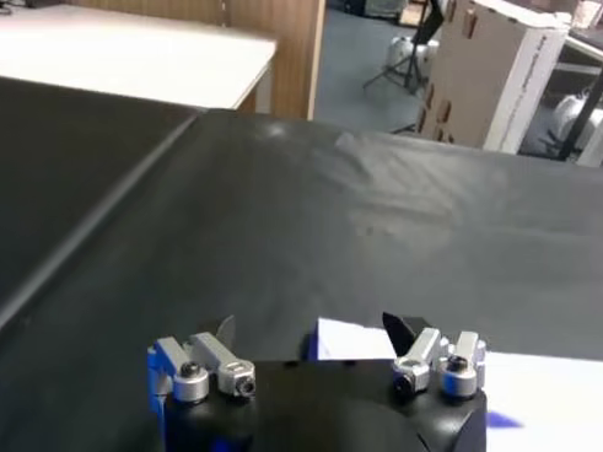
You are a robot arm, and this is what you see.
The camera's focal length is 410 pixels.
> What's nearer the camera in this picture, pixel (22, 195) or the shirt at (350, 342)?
The shirt at (350, 342)
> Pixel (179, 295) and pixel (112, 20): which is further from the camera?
Pixel (112, 20)
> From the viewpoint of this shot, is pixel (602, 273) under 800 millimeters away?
Yes
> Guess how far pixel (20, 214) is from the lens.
390 millimeters
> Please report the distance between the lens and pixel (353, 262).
385 millimeters
